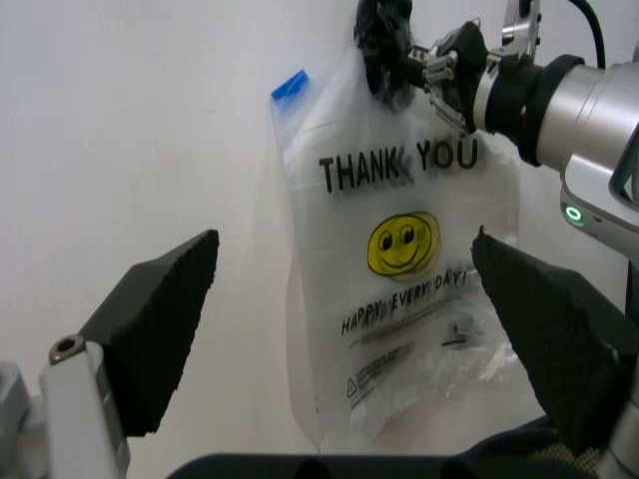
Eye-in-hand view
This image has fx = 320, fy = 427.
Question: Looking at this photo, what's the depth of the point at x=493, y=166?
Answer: It's roughly 41.9 cm from the lens.

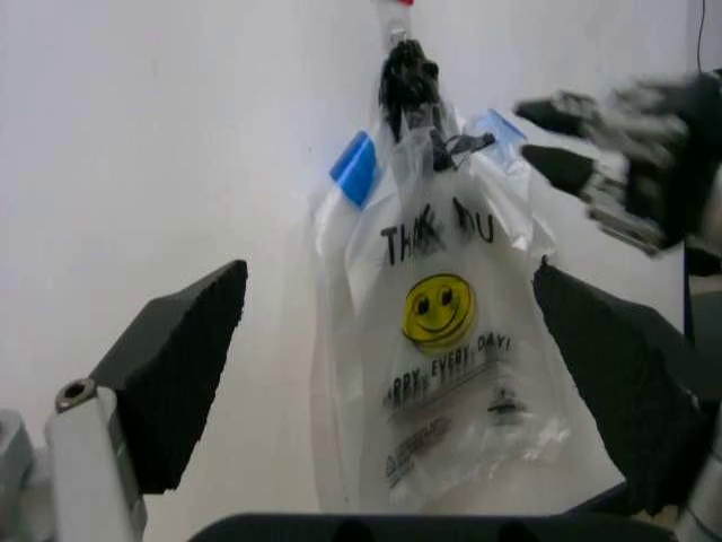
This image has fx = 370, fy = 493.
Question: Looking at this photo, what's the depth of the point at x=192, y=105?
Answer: It's roughly 40.4 cm from the lens.

